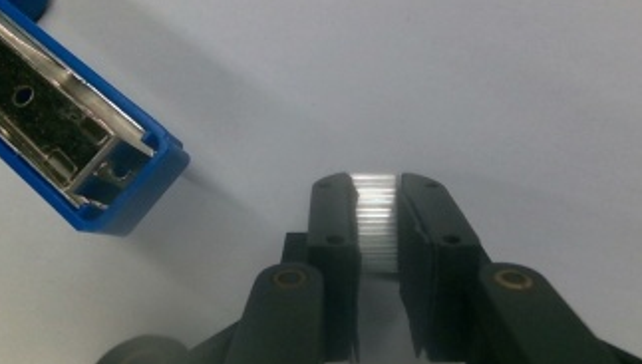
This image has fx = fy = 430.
Between the stapler near (42, 114) and pixel (219, 271), which is at greater depth?
pixel (219, 271)
Depth estimate for pixel (255, 8), please. No need to be exact.
approximately 129 millimeters
How far does pixel (406, 30) lie from the point of view of this shot? No need to be exact.
approximately 122 millimeters
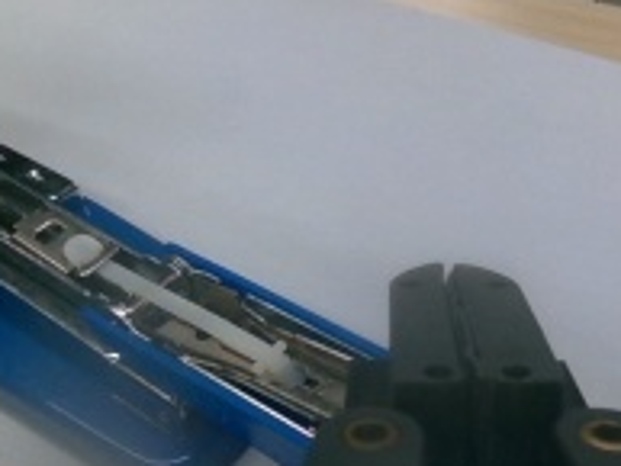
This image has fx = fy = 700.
Between pixel (300, 17) and pixel (233, 249), which is at greater depth?
pixel (300, 17)
Depth estimate for the stapler near (30, 294), please. No need to be exact.
approximately 158 millimeters
How far does pixel (313, 56) lie from the point of view of this shot? No need to be exact.
approximately 281 millimeters
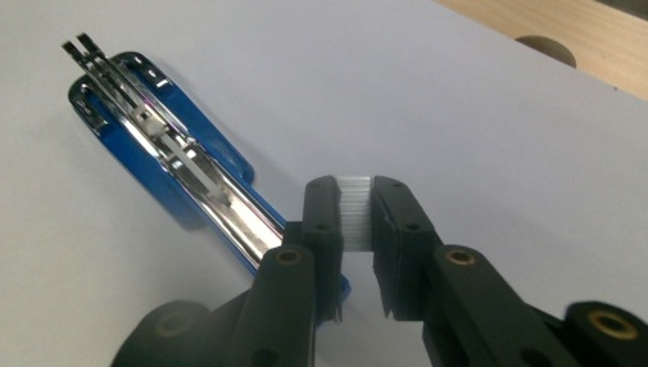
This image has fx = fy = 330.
Between the stapler near (176, 156) and pixel (32, 75), which is at greater depth?
pixel (32, 75)
Depth estimate for pixel (170, 129), please. No need to be exact.
approximately 170 millimeters
How far does pixel (280, 204) lie from the point of view of this shot? No need to be exact.
approximately 182 millimeters
